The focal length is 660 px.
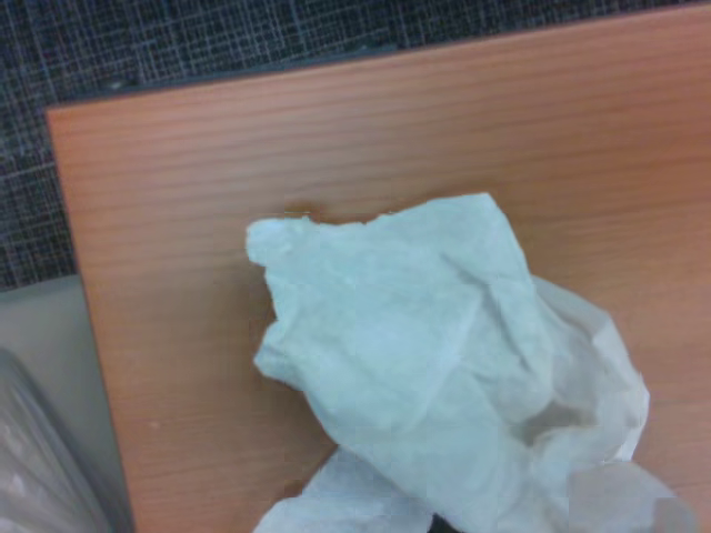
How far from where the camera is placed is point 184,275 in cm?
13.3

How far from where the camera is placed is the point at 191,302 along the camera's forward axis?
134 millimetres

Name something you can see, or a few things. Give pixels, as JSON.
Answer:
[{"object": "reddish-brown worktop", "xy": [333, 144]}]

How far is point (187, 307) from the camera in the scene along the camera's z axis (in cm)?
13.4
